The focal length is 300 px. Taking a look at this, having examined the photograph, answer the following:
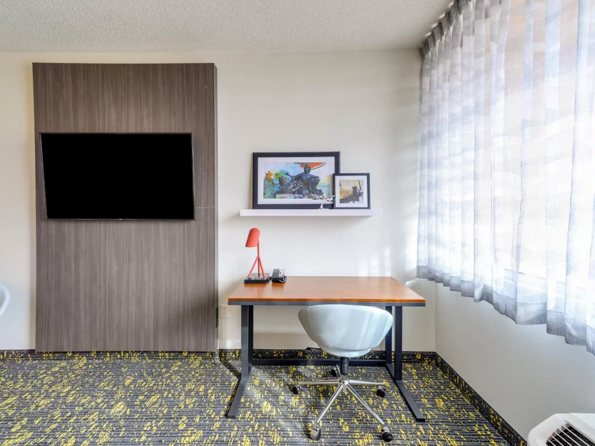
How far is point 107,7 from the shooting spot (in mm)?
2135

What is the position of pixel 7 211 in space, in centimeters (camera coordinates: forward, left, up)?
(268, 262, 11)

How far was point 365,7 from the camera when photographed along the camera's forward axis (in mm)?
2151

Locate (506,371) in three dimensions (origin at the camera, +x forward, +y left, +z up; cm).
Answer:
(175, -121, -86)

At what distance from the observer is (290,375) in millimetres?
2443

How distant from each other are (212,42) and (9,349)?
3.29m

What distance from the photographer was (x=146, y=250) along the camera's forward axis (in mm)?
2658

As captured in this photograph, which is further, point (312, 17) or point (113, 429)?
point (312, 17)

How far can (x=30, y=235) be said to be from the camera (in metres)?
2.69

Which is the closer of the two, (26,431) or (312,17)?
(26,431)

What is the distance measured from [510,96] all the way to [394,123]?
1.17 meters

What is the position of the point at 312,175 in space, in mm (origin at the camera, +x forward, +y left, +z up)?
(2695, -130, 430)

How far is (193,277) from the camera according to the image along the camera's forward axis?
8.76 ft

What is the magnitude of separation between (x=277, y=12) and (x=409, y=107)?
1355 mm

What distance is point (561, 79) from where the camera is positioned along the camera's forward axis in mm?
1280

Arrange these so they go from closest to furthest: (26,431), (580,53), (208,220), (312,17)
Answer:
1. (580,53)
2. (26,431)
3. (312,17)
4. (208,220)

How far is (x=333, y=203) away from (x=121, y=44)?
231cm

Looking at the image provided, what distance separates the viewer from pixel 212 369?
8.30 feet

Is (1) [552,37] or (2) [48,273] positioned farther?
(2) [48,273]

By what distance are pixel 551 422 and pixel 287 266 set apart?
194 cm

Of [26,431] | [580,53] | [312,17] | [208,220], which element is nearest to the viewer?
[580,53]

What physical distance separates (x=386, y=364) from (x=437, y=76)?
2.39 metres

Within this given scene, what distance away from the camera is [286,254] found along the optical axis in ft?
9.02
